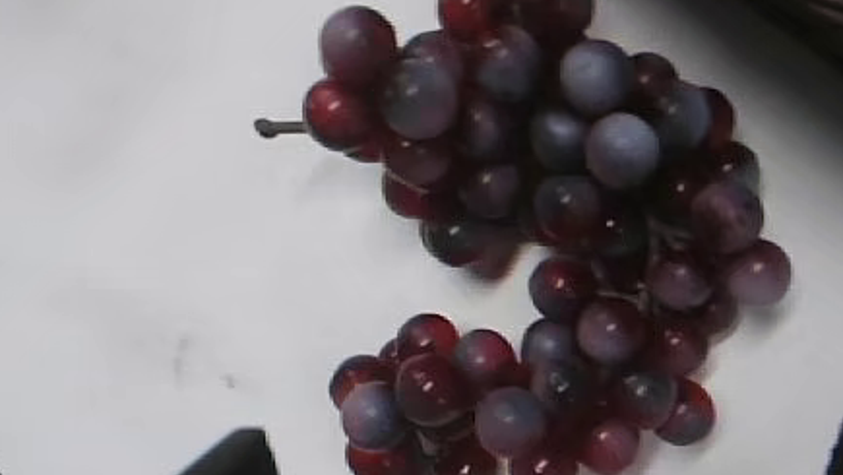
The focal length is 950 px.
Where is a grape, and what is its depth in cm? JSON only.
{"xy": [355, 37], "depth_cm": 22.6}
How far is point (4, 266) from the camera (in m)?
0.32
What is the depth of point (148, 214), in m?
0.31
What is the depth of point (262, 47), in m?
0.31
